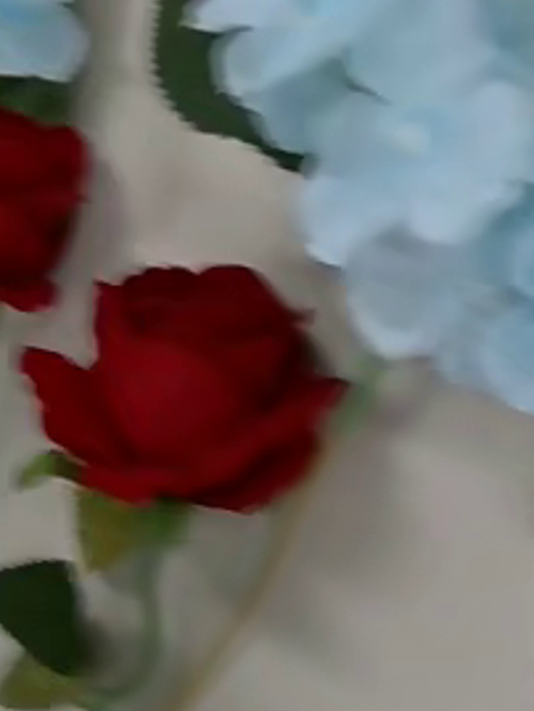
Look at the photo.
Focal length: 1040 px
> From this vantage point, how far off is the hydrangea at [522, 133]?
20.0 centimetres
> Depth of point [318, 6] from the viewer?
24.1 centimetres
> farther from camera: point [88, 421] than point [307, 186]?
Yes
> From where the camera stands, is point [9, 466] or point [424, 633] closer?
Point [424, 633]
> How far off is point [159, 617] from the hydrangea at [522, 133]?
20.8 centimetres
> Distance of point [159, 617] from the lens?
34.0 centimetres
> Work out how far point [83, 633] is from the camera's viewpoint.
32.7 centimetres
